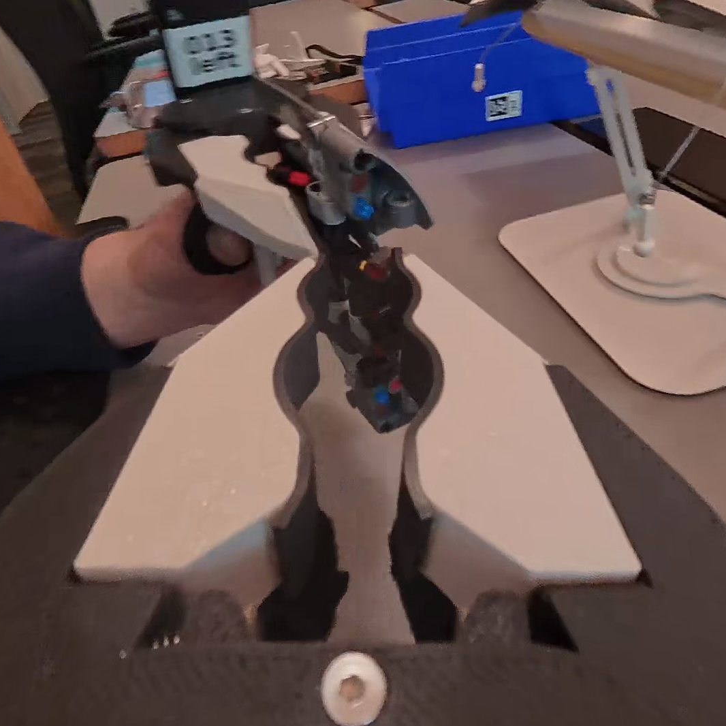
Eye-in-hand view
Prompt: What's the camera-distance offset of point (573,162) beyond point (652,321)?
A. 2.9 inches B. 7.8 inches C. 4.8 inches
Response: B

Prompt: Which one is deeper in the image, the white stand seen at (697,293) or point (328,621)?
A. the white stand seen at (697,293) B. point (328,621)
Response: A

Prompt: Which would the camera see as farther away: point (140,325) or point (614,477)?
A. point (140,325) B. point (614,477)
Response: A

